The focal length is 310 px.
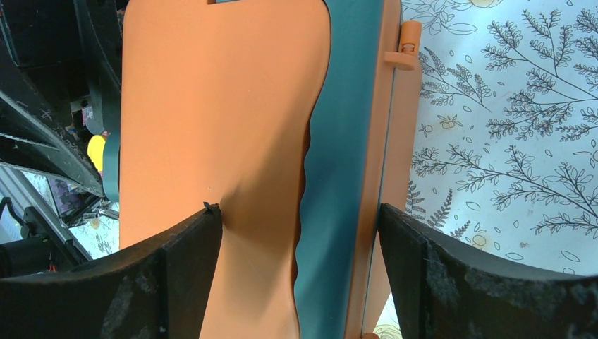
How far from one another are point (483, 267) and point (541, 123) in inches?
7.66

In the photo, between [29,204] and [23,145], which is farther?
[29,204]

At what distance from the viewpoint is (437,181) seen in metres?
0.24

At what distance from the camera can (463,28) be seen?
228 mm

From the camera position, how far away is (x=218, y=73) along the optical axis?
0.14 meters

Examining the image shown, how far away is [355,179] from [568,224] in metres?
0.19

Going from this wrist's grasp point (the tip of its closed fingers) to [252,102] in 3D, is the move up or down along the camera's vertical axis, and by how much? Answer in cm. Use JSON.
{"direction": "up", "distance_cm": 4.9}

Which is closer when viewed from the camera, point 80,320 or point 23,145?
point 80,320

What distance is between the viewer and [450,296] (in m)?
0.08

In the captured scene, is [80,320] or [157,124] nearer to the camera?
[80,320]

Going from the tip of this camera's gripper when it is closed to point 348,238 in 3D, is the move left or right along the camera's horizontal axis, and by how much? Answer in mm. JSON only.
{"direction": "right", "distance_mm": 19}

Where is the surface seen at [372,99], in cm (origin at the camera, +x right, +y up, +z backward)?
(2.6, 2.7, -11.2)

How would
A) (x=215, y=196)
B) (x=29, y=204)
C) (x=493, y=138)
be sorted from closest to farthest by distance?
(x=215, y=196)
(x=493, y=138)
(x=29, y=204)

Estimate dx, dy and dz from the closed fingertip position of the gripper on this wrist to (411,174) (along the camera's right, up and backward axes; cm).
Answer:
(9.2, 1.7, -10.4)

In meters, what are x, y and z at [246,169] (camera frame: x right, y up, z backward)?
(-0.025, 0.001, -0.136)

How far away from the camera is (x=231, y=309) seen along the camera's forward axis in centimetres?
14.6

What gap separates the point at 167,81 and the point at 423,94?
19.0 centimetres

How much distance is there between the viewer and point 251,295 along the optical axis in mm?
140

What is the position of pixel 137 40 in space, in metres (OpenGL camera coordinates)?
(-0.089, 0.072, -0.164)

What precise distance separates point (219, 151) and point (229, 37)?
2.02 inches

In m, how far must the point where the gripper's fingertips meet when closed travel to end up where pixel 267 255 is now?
0.03

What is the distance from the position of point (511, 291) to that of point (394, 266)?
0.231 feet

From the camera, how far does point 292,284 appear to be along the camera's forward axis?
0.428 ft

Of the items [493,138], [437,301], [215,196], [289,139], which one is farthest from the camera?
[493,138]

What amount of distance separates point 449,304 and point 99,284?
81 millimetres

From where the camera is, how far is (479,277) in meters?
0.06

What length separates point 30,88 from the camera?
0.558 feet
